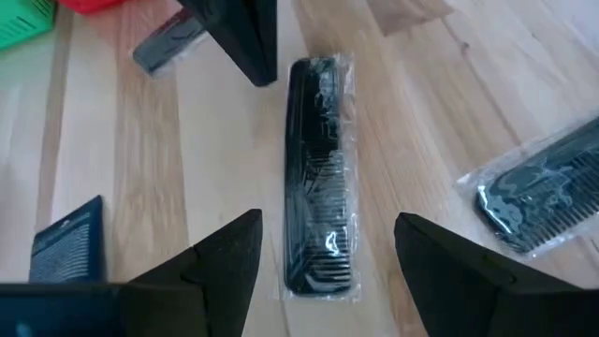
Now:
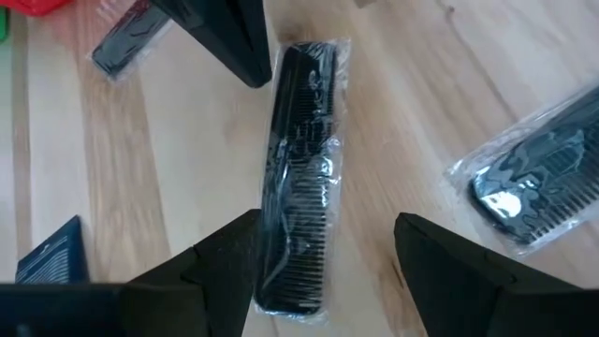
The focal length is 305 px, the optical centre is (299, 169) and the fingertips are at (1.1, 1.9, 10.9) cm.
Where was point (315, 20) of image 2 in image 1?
[345, 42]
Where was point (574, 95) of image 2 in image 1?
[570, 127]
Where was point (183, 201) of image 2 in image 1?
[206, 192]
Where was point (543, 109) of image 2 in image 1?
[543, 136]
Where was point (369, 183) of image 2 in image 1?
[383, 187]
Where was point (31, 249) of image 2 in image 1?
[50, 223]
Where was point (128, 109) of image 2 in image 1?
[161, 102]
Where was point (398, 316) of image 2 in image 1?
[403, 311]
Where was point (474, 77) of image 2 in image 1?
[483, 103]
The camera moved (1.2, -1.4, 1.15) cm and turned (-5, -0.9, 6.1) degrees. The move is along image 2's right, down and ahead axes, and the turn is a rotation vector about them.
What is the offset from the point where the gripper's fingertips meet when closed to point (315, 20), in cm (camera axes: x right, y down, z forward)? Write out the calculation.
Match in image 1: (345, 42)
Lens distortion: small
Without the rotation = (345, 42) rotated by (5, 0.9, -6.1) degrees = (336, 5)
Parallax in x = 336 - 315 = 21 px
Pixels from centre = 336 - 299 = 37 px
Depth = (focal length * move right - pixels from centre * move ahead) / parallax = (305 * 1.2 - 37 * 1.15) / 21 = (366 - 42.55) / 21 = 323.45 / 21 = 15.4 cm
Right of the camera = (x - centre x) * depth / focal length = (315 - 299) * 15.4 / 305 = 0.8 cm
Down from the camera = (y - centre y) * depth / focal length = (20 - 169) * 15.4 / 305 = -7.5 cm
From the fingertips = (right, down, depth) - fingertips = (0.8, -7.5, 15.4) - (1.1, 1.9, 10.9) = (-0.3, -9.4, 4.5) cm
If I closed now, would that point be between the fingertips? no
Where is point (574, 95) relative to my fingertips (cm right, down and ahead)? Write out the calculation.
Match in image 1: (570, 127)
Lens distortion: small
Without the rotation = (570, 127) rotated by (5, 0.9, -6.1) degrees = (577, 69)
Parallax in y = 69 - 95 = -26 px
Pixels from centre = 69 - 169 = -100 px
Depth = (focal length * move down - pixels from centre * move ahead) / parallax = (305 * (-1.4) - (-100) * 1.15) / (-26) = (-427 - (-115)) / (-26) = -312 / (-26) = 12.0 cm
Right of the camera = (x - centre x) * depth / focal length = (574 - 299) * 12.0 / 305 = 10.8 cm
Down from the camera = (y - centre y) * depth / focal length = (95 - 169) * 12.0 / 305 = -2.9 cm
From the fingertips = (right, down, depth) - fingertips = (10.8, -2.9, 12.0) - (1.1, 1.9, 10.9) = (9.7, -4.8, 1.1) cm
If I closed now, would that point be between the fingertips? no
